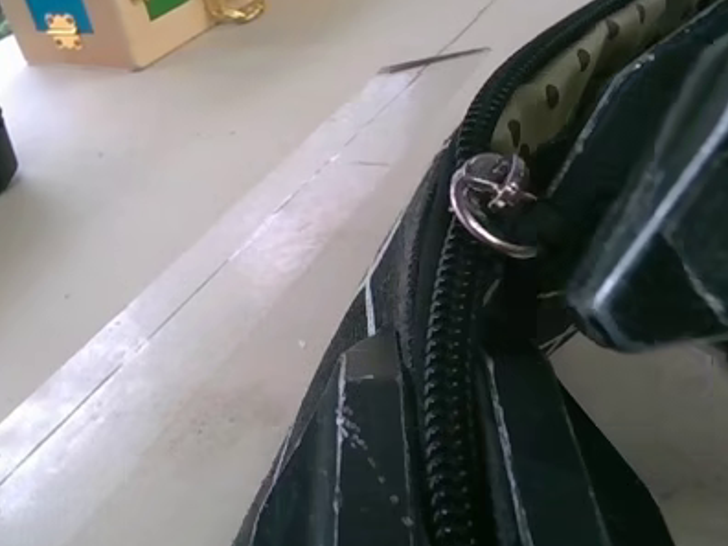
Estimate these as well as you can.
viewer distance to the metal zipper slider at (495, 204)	8.3 centimeters
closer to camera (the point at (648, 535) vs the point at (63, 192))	the point at (648, 535)
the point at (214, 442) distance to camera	19.0 centimeters
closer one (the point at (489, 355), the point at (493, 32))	the point at (489, 355)
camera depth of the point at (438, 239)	8.4 centimeters
